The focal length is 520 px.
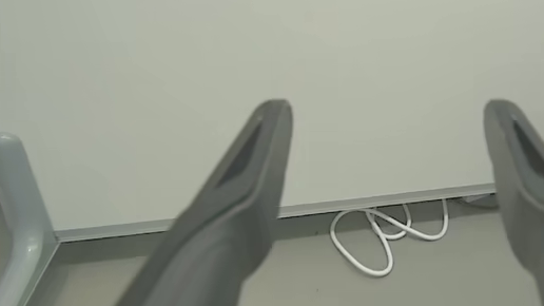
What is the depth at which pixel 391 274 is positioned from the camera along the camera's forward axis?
0.777 m

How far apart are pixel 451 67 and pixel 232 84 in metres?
0.302

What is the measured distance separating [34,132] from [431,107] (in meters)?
0.533

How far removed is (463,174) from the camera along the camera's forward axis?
2.579ft

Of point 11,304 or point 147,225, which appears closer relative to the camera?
point 11,304

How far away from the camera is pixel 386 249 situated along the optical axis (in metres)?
0.820

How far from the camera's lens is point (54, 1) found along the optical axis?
0.663 m

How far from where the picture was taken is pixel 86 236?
860 mm

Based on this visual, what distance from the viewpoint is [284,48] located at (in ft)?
2.235

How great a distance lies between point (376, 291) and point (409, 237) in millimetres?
120

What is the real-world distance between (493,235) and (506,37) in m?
0.335

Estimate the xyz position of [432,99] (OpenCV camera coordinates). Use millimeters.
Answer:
(230, -74, 715)

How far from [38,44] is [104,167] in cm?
18.7

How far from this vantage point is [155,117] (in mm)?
745

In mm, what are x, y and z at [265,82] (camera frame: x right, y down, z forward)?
(-8, -94, 710)

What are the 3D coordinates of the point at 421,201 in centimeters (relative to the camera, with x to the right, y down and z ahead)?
(23.8, 8.0, 81.7)

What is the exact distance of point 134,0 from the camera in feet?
2.157

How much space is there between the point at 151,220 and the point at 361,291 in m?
0.324

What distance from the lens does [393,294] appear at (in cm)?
74.8
